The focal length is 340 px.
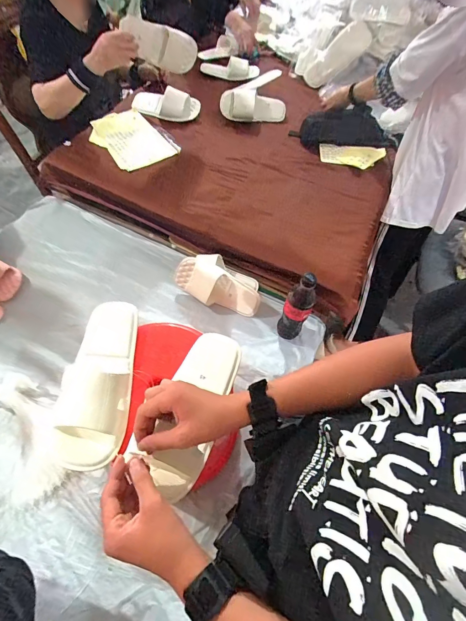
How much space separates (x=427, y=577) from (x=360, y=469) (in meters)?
0.086

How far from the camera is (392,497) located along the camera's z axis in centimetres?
26.2

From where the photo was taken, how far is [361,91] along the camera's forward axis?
981 millimetres

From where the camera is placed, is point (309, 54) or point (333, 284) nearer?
point (333, 284)

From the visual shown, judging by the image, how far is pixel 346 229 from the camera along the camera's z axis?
974 millimetres

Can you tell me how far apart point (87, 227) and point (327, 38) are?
125.0cm

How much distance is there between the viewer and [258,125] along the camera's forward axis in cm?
117.6

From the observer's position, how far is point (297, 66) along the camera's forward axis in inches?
51.81

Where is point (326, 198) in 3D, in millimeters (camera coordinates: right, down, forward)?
(281, -334, 1020)

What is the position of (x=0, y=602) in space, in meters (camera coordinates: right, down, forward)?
(-0.257, 0.322, 0.376)

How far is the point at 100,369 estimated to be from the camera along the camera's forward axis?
1.820ft

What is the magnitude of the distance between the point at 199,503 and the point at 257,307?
1.545 ft

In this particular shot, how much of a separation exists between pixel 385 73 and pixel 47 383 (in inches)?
45.69

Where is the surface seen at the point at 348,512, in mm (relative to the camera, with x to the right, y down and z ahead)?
(106, 186, 314)

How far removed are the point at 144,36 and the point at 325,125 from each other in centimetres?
59.8

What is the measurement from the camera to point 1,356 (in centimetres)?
80.8

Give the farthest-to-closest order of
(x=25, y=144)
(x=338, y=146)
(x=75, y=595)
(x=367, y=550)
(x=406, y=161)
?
(x=25, y=144) → (x=338, y=146) → (x=406, y=161) → (x=75, y=595) → (x=367, y=550)

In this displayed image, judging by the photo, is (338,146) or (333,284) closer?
(333,284)

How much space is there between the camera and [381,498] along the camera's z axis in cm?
27.0

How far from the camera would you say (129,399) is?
52.6cm

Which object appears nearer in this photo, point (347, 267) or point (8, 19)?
point (347, 267)

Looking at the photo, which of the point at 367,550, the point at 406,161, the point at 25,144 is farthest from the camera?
the point at 25,144

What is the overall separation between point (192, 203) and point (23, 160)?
0.933m
